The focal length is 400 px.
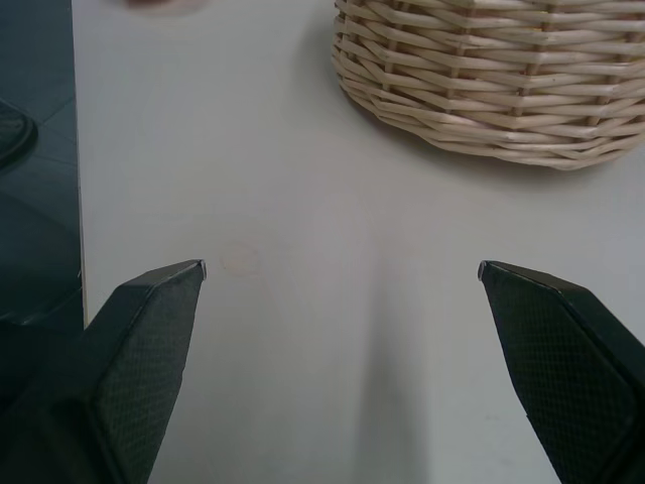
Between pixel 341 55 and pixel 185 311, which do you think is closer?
pixel 185 311

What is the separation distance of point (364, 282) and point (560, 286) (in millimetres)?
97

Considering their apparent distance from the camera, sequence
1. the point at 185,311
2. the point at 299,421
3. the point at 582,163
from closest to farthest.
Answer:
1. the point at 185,311
2. the point at 299,421
3. the point at 582,163

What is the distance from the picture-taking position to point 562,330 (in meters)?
0.07

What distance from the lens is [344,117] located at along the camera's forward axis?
237 mm

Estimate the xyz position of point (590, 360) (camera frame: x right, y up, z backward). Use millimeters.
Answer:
(45, -19, -63)

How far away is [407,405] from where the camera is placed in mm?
136

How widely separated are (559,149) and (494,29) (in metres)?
0.07

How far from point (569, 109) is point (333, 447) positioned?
0.17m

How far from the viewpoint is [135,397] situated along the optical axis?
0.06 meters

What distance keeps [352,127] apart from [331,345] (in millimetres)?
135

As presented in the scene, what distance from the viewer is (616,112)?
0.18m

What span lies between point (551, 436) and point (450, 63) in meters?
0.16

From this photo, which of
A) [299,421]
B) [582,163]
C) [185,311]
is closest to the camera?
[185,311]

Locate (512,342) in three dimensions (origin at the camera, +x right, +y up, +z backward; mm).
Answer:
(44, -22, -87)

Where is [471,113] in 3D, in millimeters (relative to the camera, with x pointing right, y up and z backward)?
(75, 60, -188)

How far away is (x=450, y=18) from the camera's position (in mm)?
168

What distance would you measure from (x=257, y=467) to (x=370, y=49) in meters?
0.19

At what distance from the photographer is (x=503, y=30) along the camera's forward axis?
162mm

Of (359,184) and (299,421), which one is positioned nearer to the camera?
(299,421)

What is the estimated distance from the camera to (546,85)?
17.0 cm

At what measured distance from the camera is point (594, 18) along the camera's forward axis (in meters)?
0.15
